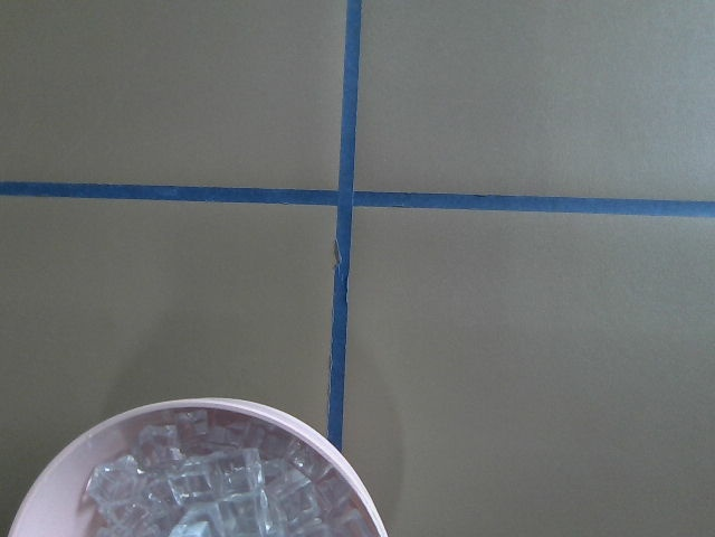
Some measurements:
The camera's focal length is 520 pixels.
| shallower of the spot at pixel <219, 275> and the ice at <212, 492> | ice at <212, 492> |
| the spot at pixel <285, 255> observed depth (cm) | 35.2 |
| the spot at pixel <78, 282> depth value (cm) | 36.0 |
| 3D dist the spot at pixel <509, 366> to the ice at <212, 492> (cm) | 19.8 |
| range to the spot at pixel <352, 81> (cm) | 35.1 |
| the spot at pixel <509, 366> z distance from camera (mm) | 341 |
